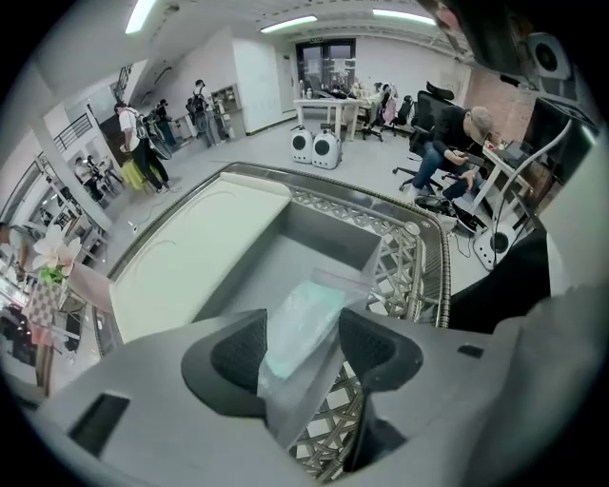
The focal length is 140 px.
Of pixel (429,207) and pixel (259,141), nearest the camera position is pixel (429,207).
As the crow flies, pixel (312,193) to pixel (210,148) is 3.7 m.
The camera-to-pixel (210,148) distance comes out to 2.6 m.
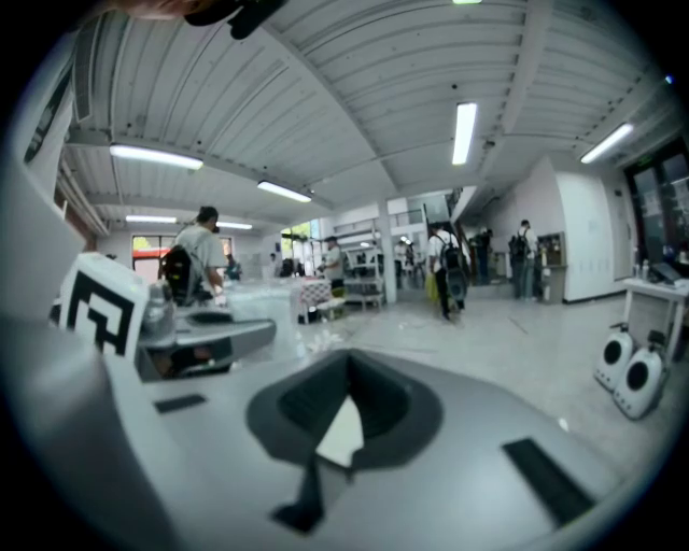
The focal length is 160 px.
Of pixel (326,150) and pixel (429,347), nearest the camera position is pixel (429,347).
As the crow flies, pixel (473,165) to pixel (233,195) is 5.1 m.
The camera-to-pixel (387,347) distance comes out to 1.8 m.
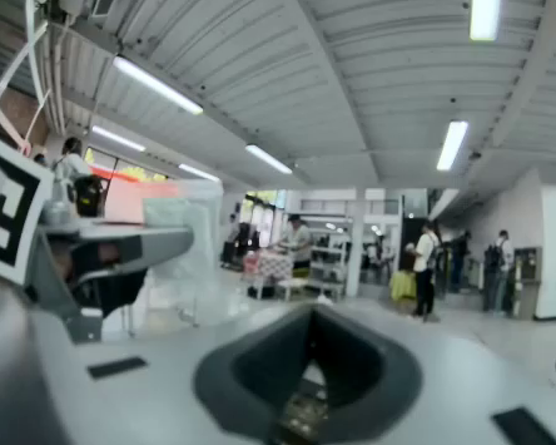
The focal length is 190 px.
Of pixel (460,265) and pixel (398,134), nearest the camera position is pixel (398,134).
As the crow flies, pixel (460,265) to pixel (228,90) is 6.4 m.
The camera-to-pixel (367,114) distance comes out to 2.0 m.
